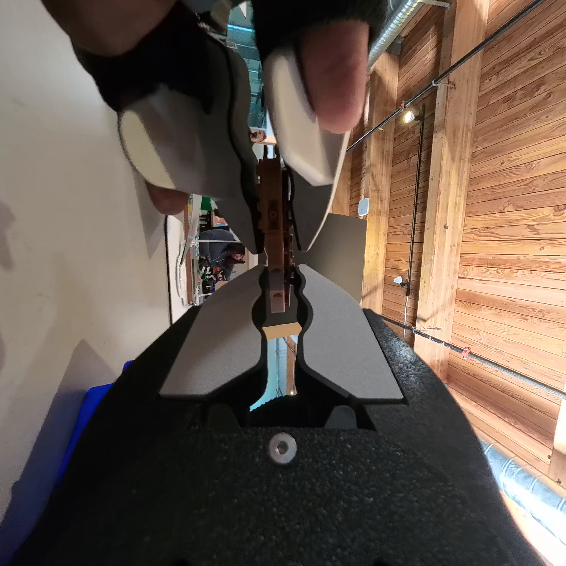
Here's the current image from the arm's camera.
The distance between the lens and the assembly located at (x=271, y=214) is 11 cm.
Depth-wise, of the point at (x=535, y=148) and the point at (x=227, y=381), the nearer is the point at (x=227, y=381).
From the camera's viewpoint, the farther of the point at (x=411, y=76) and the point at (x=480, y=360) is the point at (x=411, y=76).
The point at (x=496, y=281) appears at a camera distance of 225 cm.
